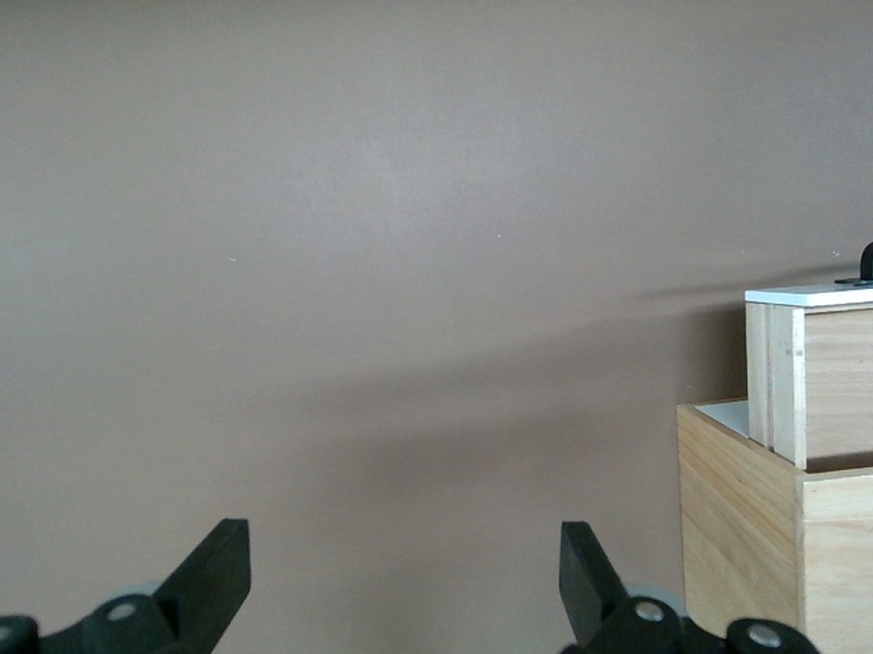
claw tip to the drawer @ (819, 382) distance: 42.9 cm
